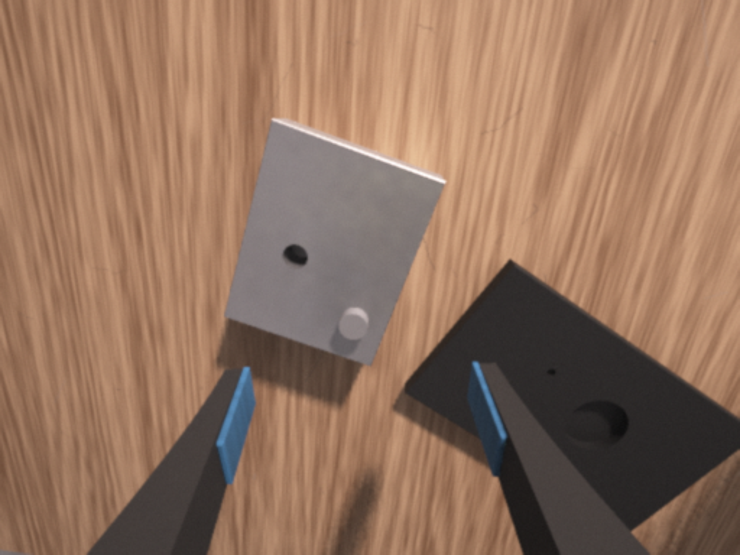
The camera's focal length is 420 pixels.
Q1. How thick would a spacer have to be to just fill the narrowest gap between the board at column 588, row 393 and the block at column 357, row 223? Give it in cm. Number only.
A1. 2.6

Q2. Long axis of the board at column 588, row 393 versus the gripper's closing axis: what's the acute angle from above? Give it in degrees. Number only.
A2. 34

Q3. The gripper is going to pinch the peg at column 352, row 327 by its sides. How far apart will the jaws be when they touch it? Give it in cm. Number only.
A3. 1.2

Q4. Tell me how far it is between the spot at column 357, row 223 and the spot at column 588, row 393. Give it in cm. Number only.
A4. 14.1

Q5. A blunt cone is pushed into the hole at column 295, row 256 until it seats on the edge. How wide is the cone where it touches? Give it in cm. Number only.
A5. 1.1

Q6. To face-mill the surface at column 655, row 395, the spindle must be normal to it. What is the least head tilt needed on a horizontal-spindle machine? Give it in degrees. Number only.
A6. 90

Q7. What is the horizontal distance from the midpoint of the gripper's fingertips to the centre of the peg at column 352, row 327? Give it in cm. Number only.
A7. 0.9

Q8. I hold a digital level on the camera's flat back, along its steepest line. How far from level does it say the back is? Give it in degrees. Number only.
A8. 21

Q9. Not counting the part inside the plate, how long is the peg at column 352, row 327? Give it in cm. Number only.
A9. 0.7

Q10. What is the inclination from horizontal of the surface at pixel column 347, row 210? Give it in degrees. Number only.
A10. 0

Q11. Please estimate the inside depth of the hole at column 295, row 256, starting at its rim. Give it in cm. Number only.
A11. 1.6

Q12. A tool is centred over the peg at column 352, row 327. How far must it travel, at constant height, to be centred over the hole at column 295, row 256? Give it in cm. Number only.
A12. 3.8

